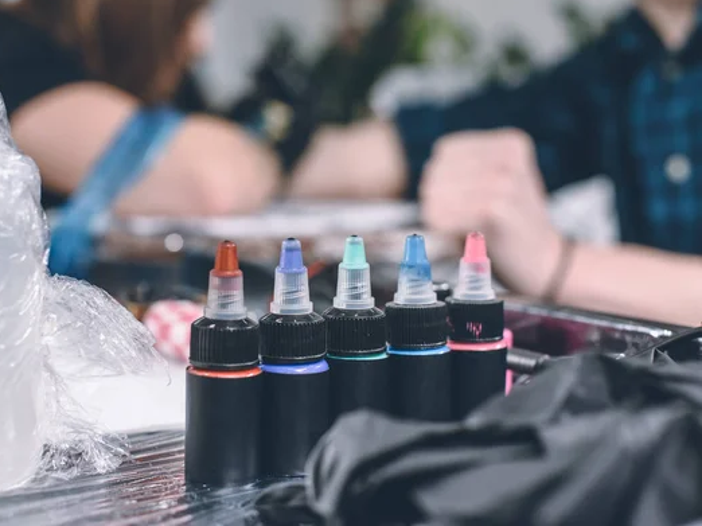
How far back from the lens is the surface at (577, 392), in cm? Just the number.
51.4
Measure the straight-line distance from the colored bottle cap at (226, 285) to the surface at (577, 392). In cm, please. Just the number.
14.3
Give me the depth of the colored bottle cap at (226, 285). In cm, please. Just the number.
56.0
